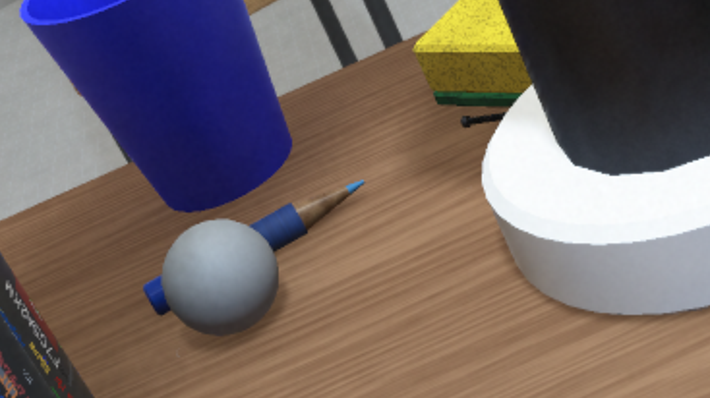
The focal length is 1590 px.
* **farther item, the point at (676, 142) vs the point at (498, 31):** point at (498, 31)
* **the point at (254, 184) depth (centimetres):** 63.6
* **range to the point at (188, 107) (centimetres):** 60.9
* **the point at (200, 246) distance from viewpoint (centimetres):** 53.3
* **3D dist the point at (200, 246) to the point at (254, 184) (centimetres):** 10.6
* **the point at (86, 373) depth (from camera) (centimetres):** 57.3
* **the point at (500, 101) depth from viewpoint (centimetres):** 60.6
